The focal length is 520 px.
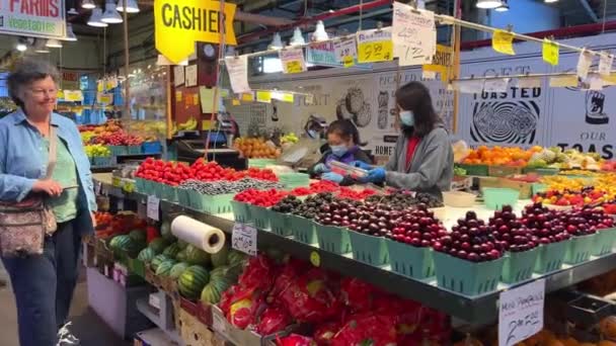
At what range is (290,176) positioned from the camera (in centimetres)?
329

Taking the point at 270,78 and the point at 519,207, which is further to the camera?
the point at 270,78

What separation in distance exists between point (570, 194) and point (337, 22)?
7.75m

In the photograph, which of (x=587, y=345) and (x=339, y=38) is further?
(x=339, y=38)

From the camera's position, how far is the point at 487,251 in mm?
1447

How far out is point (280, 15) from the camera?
1185cm

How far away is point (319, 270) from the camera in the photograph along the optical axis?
7.82 feet

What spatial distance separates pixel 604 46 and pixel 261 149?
4.76 m

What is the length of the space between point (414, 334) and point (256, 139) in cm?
650

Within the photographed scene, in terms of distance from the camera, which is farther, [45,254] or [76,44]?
[76,44]

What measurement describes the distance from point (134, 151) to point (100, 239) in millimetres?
2021

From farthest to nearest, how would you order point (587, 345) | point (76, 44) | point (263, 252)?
point (76, 44), point (263, 252), point (587, 345)

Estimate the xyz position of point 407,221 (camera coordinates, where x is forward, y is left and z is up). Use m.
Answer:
(1.70, -0.33, -0.16)

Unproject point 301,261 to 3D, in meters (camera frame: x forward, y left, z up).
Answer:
(2.51, 0.03, -0.42)

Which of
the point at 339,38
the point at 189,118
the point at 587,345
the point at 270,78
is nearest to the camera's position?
the point at 587,345

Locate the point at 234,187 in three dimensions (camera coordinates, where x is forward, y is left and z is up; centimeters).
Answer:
(279, 39, -8)

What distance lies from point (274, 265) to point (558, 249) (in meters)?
1.35

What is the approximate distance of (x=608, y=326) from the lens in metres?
2.15

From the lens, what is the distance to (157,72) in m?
5.74

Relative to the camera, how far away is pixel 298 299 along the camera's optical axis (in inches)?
90.1

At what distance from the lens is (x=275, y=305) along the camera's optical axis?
95.9 inches

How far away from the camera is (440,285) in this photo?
1.51 meters

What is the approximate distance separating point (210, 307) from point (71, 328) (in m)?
2.13
